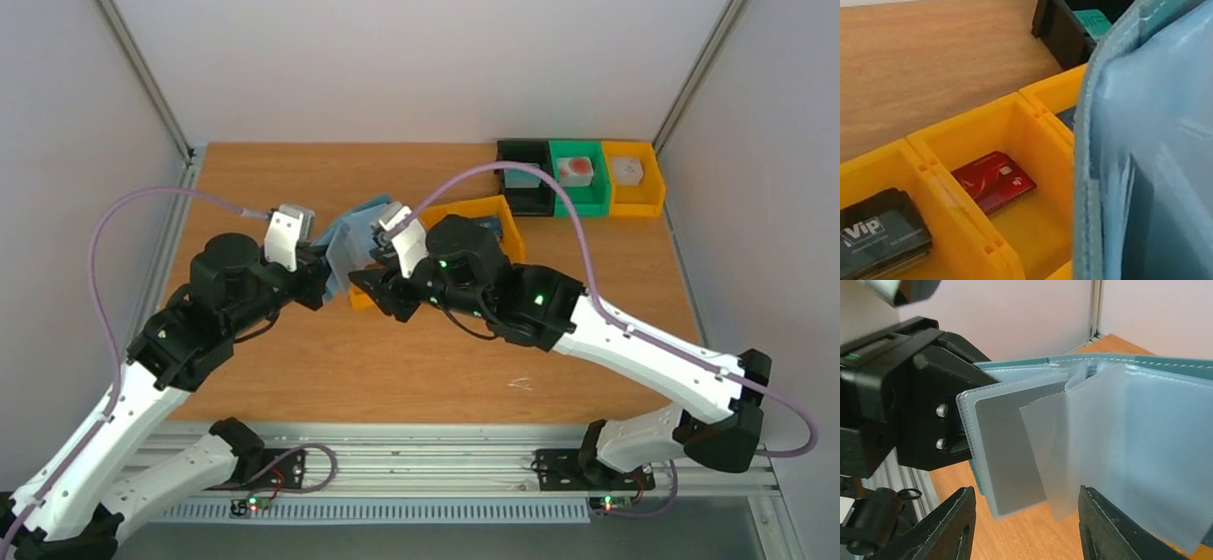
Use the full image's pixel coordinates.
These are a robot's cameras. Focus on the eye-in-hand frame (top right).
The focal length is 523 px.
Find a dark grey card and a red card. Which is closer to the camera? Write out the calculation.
Dark grey card: pixel (866, 242), depth: about 39.9 cm
Red card: pixel (995, 180), depth: about 50.2 cm
Compare the depths: 39.9 < 50.2
Answer: dark grey card
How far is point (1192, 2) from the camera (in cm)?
11.2
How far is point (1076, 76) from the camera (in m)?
0.542
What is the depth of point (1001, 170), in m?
0.513
